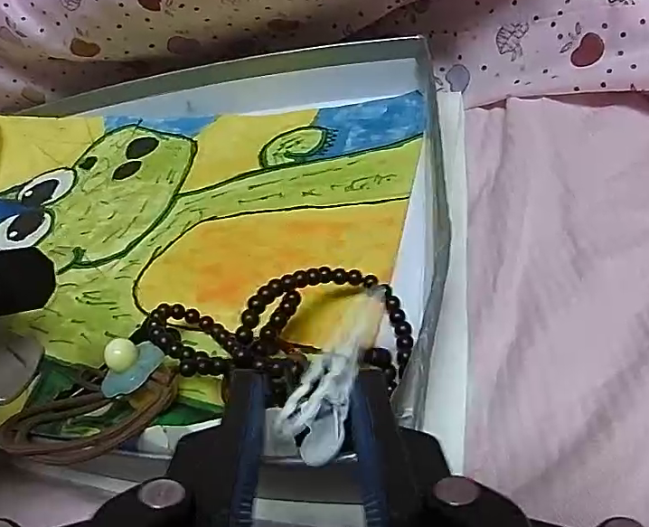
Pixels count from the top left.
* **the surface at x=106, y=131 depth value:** 35.4 centimetres.
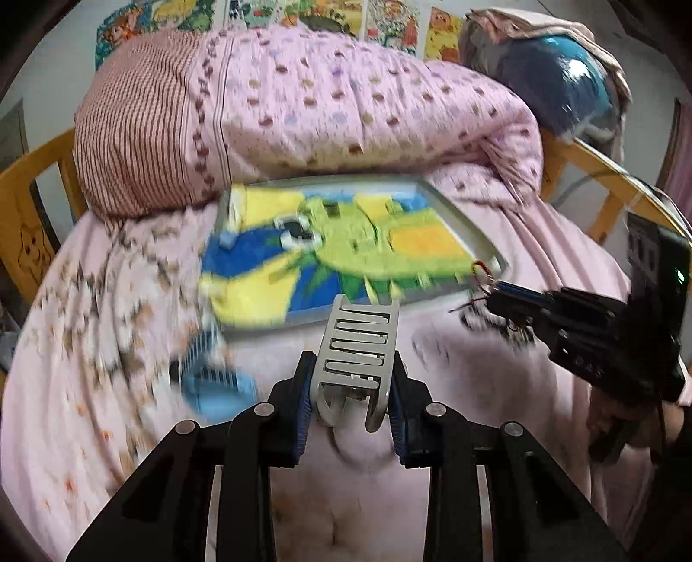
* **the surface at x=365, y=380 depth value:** 9.8 centimetres.
